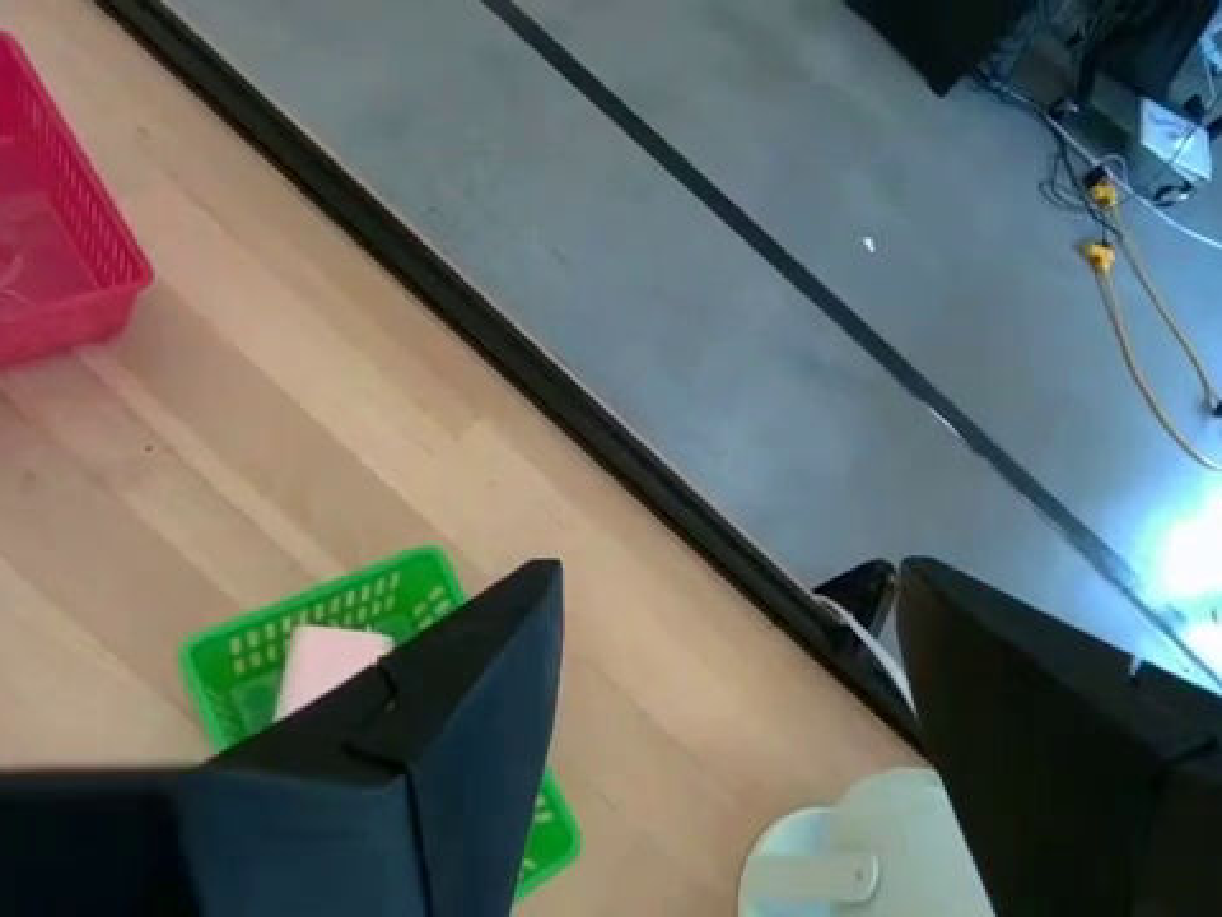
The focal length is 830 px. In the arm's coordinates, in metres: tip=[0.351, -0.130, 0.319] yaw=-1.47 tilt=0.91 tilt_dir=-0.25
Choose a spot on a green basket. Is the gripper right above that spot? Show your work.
Green basket: at (393, 597)
Spot straight below the gripper: (398, 797)
Gap right in the picture: about -0.019 m
Gap up in the picture: about 0.082 m
Picture right, in the arm's axes = (cos(yaw), sin(yaw)) = (cos(-1.47), sin(-1.47)) = (0.101, -0.995)
Picture up, in the arm's axes = (-sin(yaw), cos(yaw)) = (0.995, 0.101)
Move = gap right * picture right + gap up * picture up = -0.019 * (0.101, -0.995) + 0.082 * (0.995, 0.101) = (0.080, 0.027) m
New position = tip + move = (0.351, -0.130) + (0.080, 0.027) = (0.431, -0.103) m
Distance to move = sqrt(0.080^2 + 0.027^2) = 0.084 m
Lined up (within 0.02 m)? 0.084 >= 0.02, so no
